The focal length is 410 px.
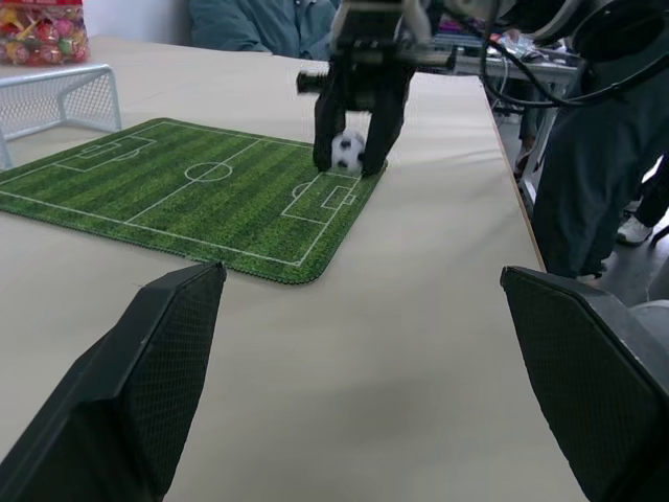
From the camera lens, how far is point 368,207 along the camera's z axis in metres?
0.274

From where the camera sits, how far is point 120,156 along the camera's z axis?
31.8 cm

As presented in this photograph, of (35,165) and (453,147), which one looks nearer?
(35,165)

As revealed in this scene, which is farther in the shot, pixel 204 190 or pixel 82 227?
pixel 204 190

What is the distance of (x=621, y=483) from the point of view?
0.198ft

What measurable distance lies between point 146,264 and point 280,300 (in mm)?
72

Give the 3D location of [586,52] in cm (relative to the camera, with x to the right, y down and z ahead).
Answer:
(18.9, -15.0, 30.6)

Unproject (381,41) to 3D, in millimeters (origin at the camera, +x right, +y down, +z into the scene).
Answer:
(26, -117, 227)

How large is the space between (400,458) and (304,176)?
22.1 cm

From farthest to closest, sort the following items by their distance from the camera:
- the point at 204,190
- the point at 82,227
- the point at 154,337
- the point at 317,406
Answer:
the point at 204,190 → the point at 82,227 → the point at 317,406 → the point at 154,337

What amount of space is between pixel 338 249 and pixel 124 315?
16.3 cm

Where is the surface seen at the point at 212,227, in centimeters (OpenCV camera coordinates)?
(-6.9, -1.4, 23.5)

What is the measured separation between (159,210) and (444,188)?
0.665ft

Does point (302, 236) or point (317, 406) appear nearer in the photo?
point (317, 406)

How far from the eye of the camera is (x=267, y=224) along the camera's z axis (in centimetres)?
24.3

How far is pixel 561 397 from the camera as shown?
75 millimetres

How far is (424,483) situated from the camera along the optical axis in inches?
4.71

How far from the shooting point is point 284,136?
0.386 m

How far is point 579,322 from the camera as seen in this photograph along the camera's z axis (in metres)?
0.070

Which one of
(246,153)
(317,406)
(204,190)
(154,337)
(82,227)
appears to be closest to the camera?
(154,337)

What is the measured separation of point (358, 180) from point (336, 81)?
79 mm

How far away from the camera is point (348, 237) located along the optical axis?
0.239 m

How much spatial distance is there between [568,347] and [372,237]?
0.172 m
